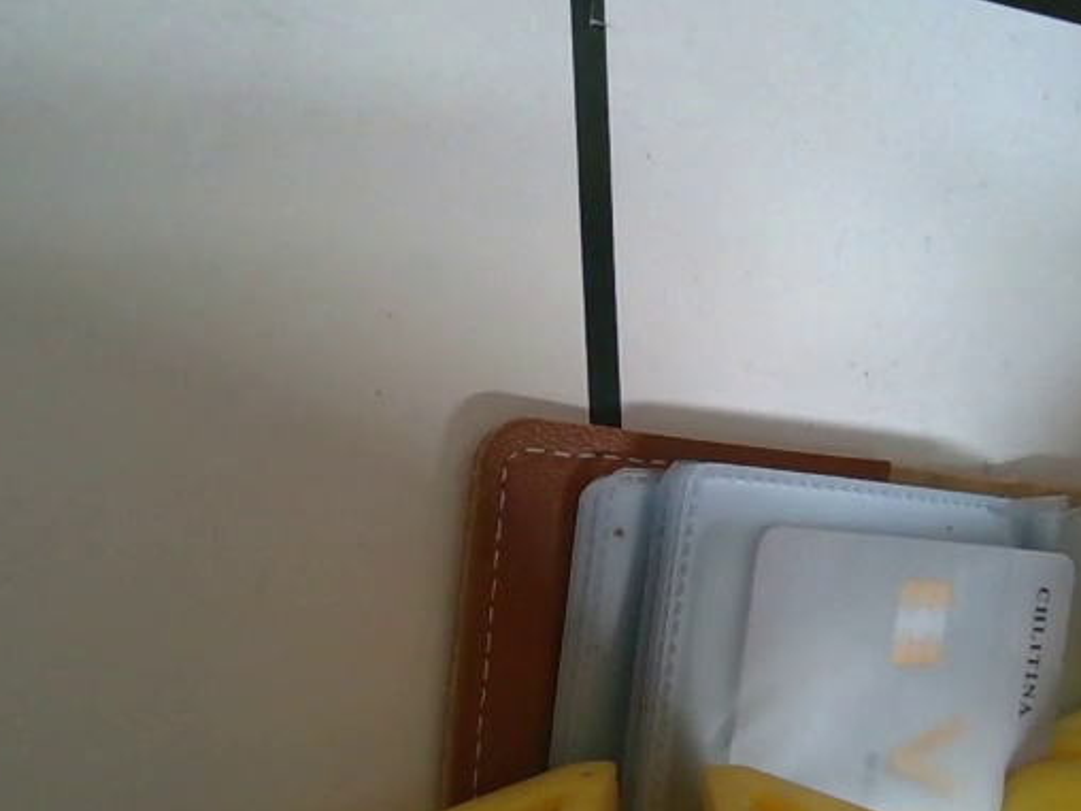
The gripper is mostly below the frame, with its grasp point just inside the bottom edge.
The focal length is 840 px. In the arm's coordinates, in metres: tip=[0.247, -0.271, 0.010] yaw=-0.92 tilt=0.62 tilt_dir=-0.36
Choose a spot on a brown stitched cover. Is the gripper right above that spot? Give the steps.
Brown stitched cover: at (509, 601)
Going straight down, the gripper lands at: (655, 803)
Error right in the picture ≈ -0.015 m
Error up in the picture ≈ 0.024 m
Picture right, in the arm's axes = (cos(yaw), sin(yaw)) = (cos(-0.92), sin(-0.92)) = (0.606, -0.796)
Picture up, in the arm's axes = (-sin(yaw), cos(yaw)) = (0.796, 0.606)
Move = error right × picture right + error up × picture up = -0.015 × (0.606, -0.796) + 0.024 × (0.796, 0.606) = (0.010, 0.026) m
Target = tip + move = (0.247, -0.271) + (0.010, 0.026) = (0.257, -0.245) m
Length of the move = √(0.010² + 0.026²) = 0.028 m
Lined up (within 0.02 m)? 0.028 ≥ 0.02, so no
